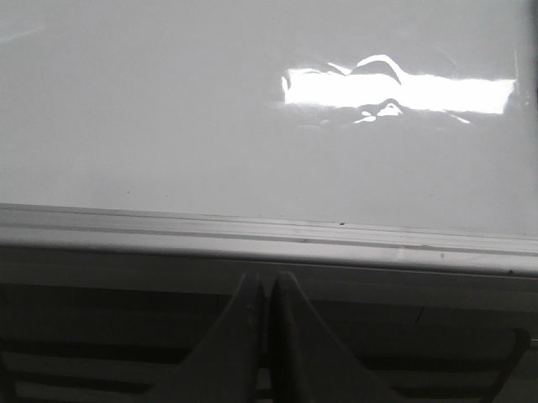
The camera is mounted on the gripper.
Tell me how to nudge the arm so it's aiming right at the whiteboard at column 168, row 127.
[A] left by 51 millimeters; down by 24 millimeters
[B] right by 51 millimeters; up by 24 millimeters
[C] left by 51 millimeters; up by 24 millimeters
[D] right by 51 millimeters; down by 24 millimeters
[C]
Tell me how far into the scene the whiteboard at column 168, row 127 sits, measured from the camera.
[A] 434 millimeters
[B] 871 millimeters
[C] 216 millimeters
[D] 1747 millimeters
[C]
